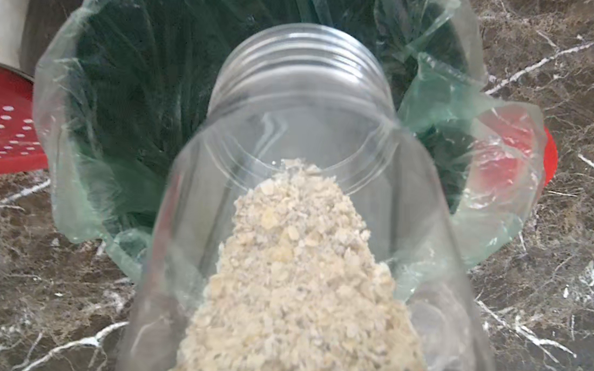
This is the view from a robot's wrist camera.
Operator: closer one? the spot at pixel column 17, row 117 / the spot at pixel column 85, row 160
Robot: Comparing how far the spot at pixel column 17, row 117 and the spot at pixel column 85, row 160 are from the camera, the nearer is the spot at pixel column 85, row 160.
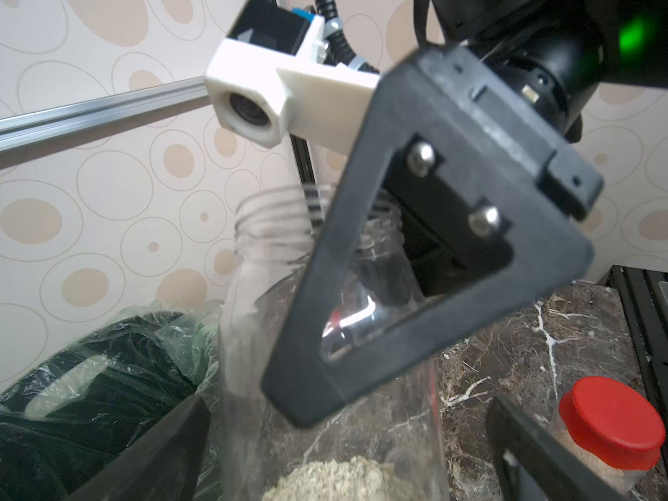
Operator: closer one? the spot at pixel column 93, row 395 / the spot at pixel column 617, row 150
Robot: Comparing how far the spot at pixel column 93, row 395 and the spot at pixel column 617, row 150 are from the camera, the nearer is the spot at pixel column 93, row 395.
